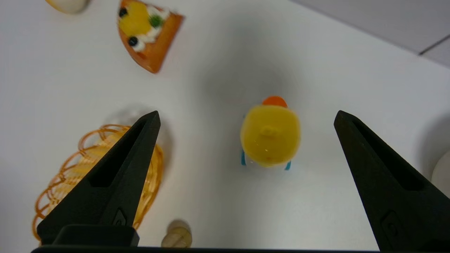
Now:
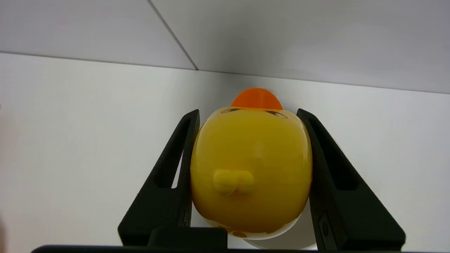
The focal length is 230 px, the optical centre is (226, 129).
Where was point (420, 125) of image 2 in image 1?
out of view
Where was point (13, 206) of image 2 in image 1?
[183, 126]
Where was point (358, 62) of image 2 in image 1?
out of view
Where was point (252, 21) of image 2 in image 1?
out of view
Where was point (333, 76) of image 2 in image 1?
out of view
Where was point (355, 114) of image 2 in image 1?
out of view
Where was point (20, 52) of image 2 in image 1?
out of view
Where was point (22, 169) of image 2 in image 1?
[196, 95]
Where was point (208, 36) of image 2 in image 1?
out of view
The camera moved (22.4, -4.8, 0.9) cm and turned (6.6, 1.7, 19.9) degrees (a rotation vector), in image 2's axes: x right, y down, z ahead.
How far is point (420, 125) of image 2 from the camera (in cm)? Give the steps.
Match in image 1: out of view, so can't triangulate
Depth by eye ≈ 24.6 cm
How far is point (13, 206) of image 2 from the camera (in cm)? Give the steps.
Match in image 1: (183, 126)
Lens distortion: small
With the camera's turn undone = (183, 126) rotated by (-6.6, -1.7, -19.9) degrees = (182, 168)
Disparity in x = 182 − 13 = 169 px
Pixels from centre = 182 − 226 = -44 px
Depth = (focal length × move right − pixels from centre × move ahead) ÷ disparity = (230 × 22.4 − (-44) × 0.9) ÷ 169 = (5152 − (-39.6)) ÷ 169 = 5191.6 ÷ 169 = 30.7 cm
